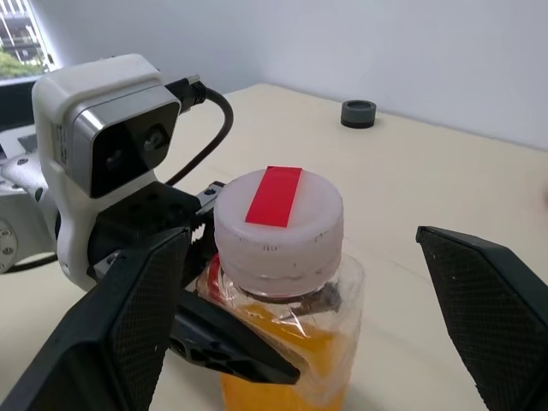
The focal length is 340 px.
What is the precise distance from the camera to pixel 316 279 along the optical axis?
0.101 m

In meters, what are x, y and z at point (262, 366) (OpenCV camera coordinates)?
(-0.002, 0.052, 0.108)

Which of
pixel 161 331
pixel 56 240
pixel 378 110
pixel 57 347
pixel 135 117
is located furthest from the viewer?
pixel 378 110

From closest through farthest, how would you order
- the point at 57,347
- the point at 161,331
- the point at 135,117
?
the point at 57,347 → the point at 161,331 → the point at 135,117

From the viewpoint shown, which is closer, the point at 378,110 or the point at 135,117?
the point at 135,117

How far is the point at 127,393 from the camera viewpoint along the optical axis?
0.207ft

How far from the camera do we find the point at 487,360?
0.071m

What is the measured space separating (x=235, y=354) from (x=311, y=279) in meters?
0.036

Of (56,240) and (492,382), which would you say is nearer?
(492,382)

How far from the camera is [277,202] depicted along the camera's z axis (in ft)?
0.326

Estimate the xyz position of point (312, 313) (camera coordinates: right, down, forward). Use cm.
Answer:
(1.4, 3.5, 10.8)

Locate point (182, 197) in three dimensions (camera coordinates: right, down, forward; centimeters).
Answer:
(-4.3, -0.4, 16.8)

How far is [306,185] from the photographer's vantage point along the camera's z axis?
0.106 m

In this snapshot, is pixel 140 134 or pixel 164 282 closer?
pixel 164 282

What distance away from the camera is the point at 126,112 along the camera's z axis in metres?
0.118

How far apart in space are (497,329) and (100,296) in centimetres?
7.9

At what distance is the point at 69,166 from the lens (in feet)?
0.416

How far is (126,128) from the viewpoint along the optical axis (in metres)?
0.121

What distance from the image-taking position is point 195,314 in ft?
0.376

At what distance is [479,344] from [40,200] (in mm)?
193

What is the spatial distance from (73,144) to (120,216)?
0.044m

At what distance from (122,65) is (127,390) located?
0.111 metres
